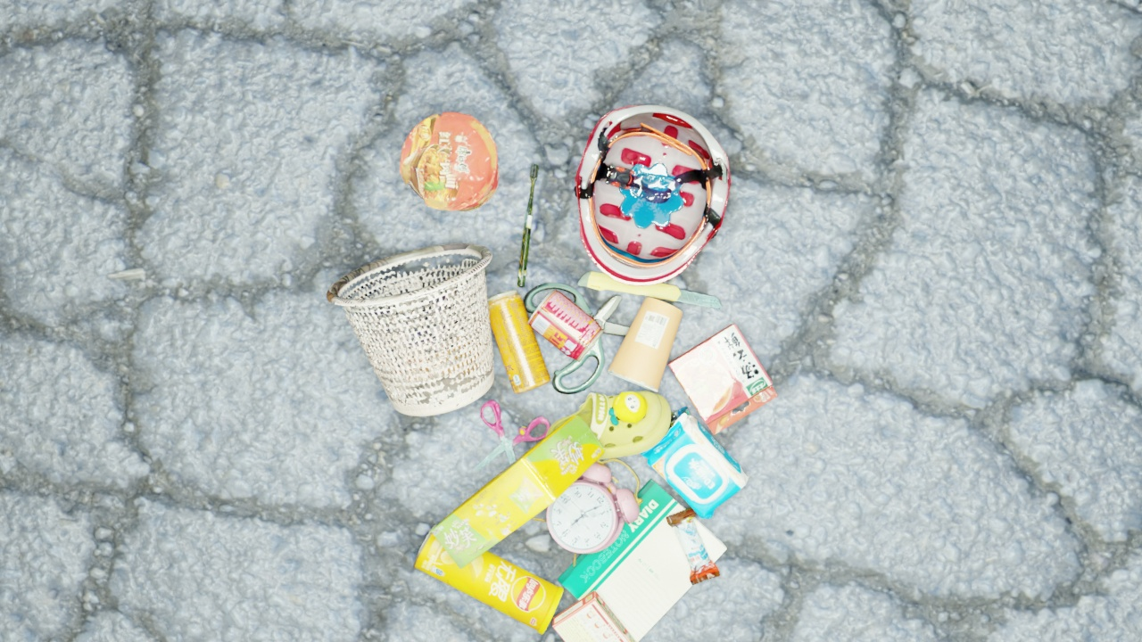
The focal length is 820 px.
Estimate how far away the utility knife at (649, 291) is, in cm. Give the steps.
Edge pixels: (579, 278), (720, 302)
Actual span across the line of sight ≈ 21.0 cm
Apparent span = √((720 − 579)² + (302 − 278)²) = 143 px
Distance from the camera = focal length × actual span ÷ apparent span = 820 × 21.0 ÷ 143 = 120.4 cm
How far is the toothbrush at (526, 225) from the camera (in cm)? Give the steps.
Edge pixels: (534, 163), (520, 287)
Actual span across the line of sight ≈ 18.6 cm
Apparent span = √((534 − 520)² + (287 − 163)²) = 125 px
Distance from the camera = focal length × actual span ÷ apparent span = 820 × 18.6 ÷ 125 = 122.0 cm
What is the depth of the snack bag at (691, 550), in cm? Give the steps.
Edge pixels: (680, 511), (707, 579)
Actual span across the line of sight ≈ 10.6 cm
Apparent span = √((707 − 680)² + (579 − 511)²) = 73 px
Distance from the camera = focal length × actual span ÷ apparent span = 820 × 10.6 ÷ 73 = 119.1 cm
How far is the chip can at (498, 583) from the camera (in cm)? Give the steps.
Edge pixels: (421, 545), (555, 612)
Actual span across the line of sight ≈ 21.8 cm
Apparent span = √((555 − 421)² + (612 − 545)²) = 150 px
Distance from the camera = focal length × actual span ÷ apparent span = 820 × 21.8 ÷ 150 = 119.2 cm
